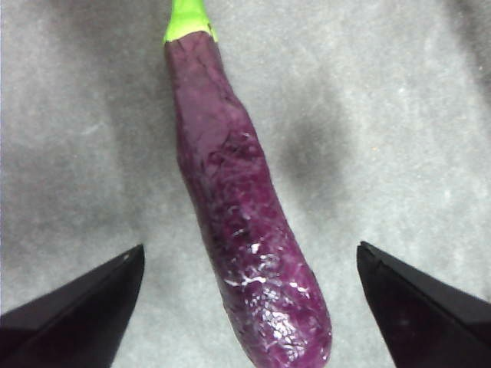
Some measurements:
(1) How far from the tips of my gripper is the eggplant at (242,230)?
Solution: 14 mm.
